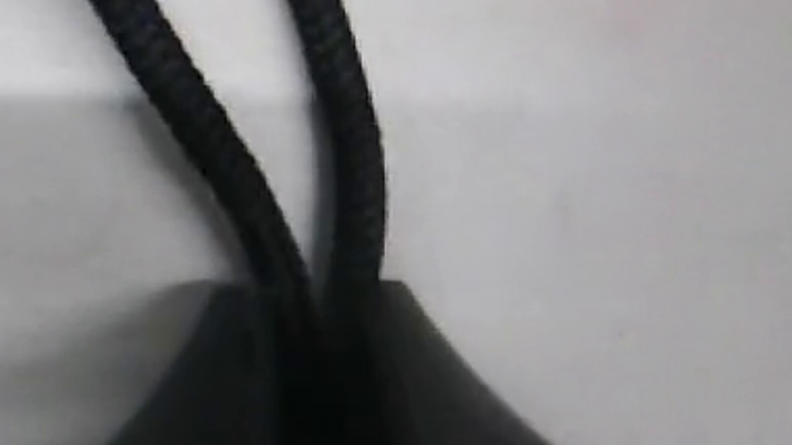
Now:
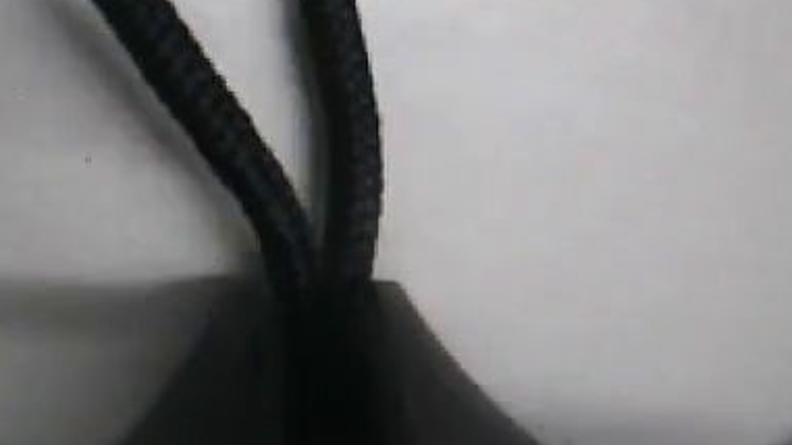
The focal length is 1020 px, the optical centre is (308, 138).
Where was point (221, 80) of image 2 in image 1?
moved
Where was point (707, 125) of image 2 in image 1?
out of view
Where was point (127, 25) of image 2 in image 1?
moved
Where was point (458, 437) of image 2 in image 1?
on the gripper
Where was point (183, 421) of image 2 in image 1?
on the gripper
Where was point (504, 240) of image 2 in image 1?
out of view
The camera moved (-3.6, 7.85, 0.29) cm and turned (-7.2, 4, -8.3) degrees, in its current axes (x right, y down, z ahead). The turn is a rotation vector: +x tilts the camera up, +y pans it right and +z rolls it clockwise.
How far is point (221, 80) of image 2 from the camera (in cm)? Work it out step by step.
Same point in image 1: it moved, so can't triangulate
Depth by eye ≈ 11.0 cm
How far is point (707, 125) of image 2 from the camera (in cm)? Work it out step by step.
Same point in image 1: out of view, so can't triangulate
Depth by eye ≈ 14.0 cm
